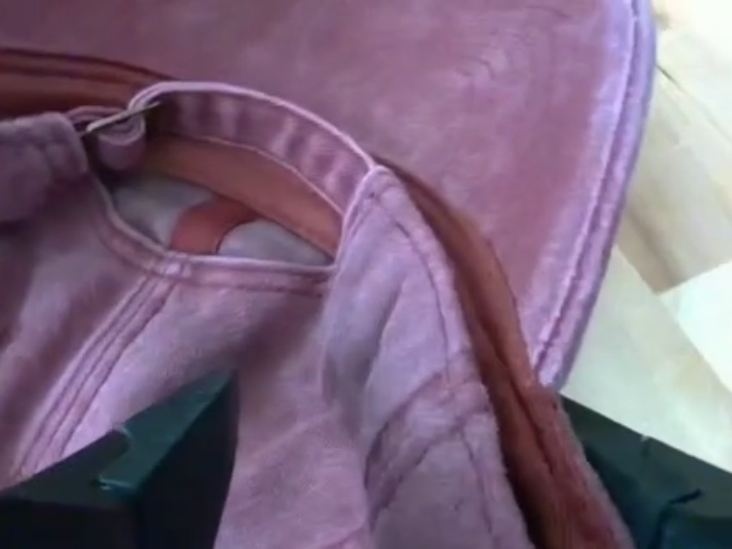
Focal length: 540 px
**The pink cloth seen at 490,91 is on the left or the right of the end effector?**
Right

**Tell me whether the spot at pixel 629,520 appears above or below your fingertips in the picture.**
Below

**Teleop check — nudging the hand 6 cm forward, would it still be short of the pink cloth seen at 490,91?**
No

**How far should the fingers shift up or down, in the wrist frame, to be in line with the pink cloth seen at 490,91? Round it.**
6 cm up

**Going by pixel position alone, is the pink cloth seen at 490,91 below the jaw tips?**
No

